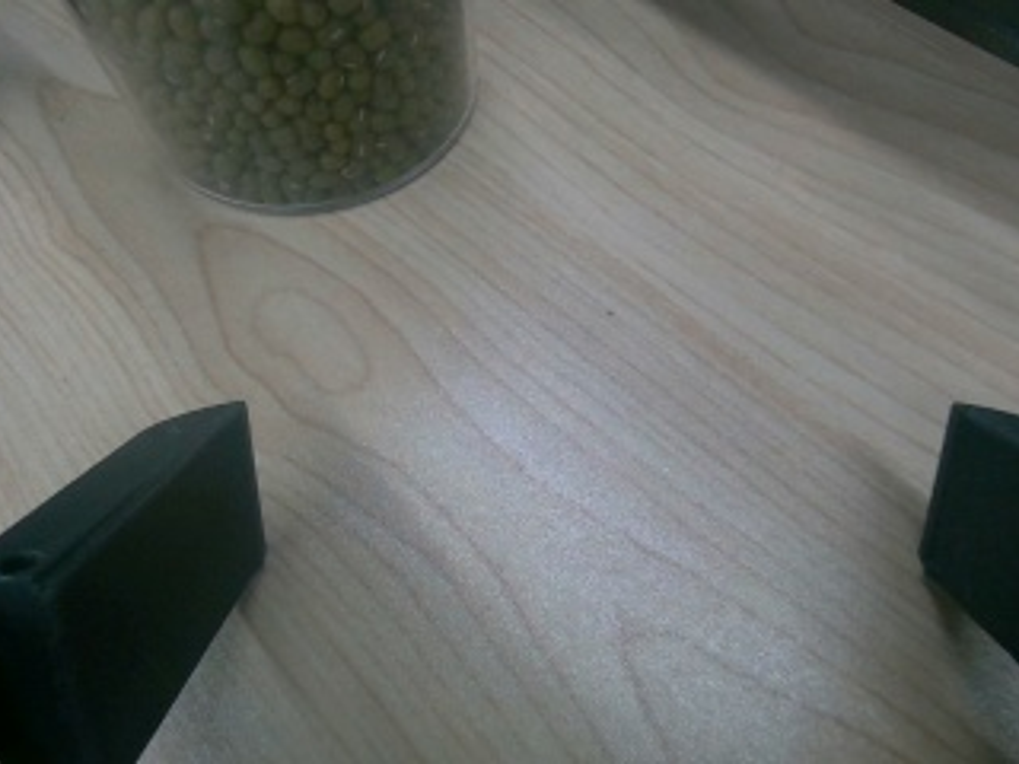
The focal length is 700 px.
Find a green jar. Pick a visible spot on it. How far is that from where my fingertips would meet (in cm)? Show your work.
Where the fingertips would meet: at (582, 422), depth ≈ 11.2 cm
Green jar: at (300, 97), depth ≈ 10.0 cm
Forward = object depth − fingertip depth = 10.0 − 11.2 = -1.2 cm
Right of the fingertips ≈ -4.2 cm
Down from the fingertips ≈ -4.8 cm
Straight-line distance = √(forward² + right² + down²) = √((-1.2)² + (-4.2)² + (-4.8)²) = 6.5 cm
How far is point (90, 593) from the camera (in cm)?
5.4
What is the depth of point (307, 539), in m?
0.09
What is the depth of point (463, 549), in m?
0.09
